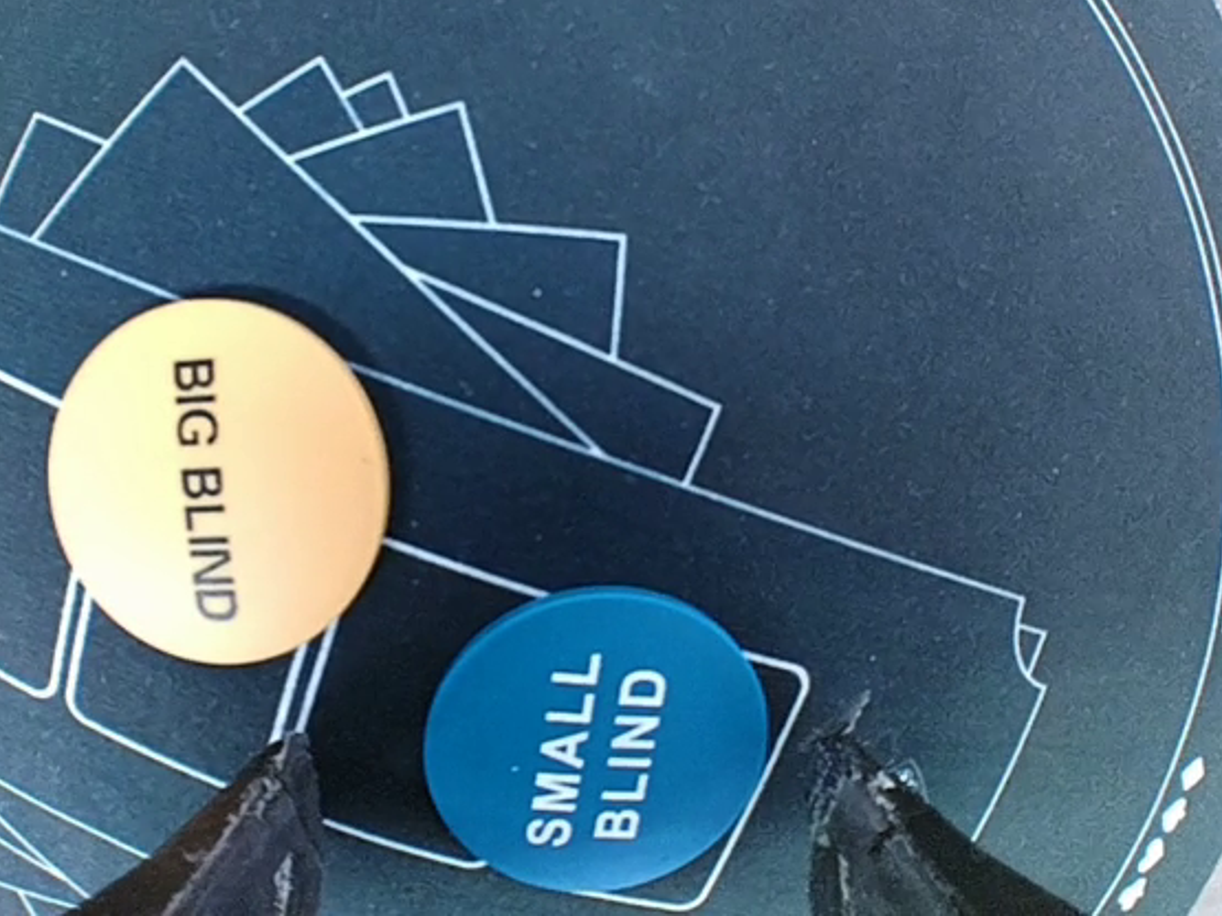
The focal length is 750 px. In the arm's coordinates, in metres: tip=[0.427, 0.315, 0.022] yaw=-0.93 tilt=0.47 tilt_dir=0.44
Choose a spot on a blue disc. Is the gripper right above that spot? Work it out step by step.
Blue disc: at (597, 723)
Going straight down, the gripper lands at: (563, 777)
Gap right in the image ≈ 0.005 m
Gap up in the image ≈ 0.009 m
Image right, in the arm's axes = (cos(yaw), sin(yaw)) = (cos(-0.93), sin(-0.93)) = (0.598, -0.802)
Image up, in the arm's axes = (-sin(yaw), cos(yaw)) = (0.802, 0.598)
Move = gap right × image right + gap up × image up = 0.005 × (0.598, -0.802) + 0.009 × (0.802, 0.598) = (0.010, 0.001) m
Target = tip + move = (0.427, 0.315) + (0.010, 0.001) = (0.437, 0.316) m
Length of the move = √(0.010² + 0.001²) = 0.010 m
Lined up (within 0.02 m)? 0.010 < 0.02, so yes
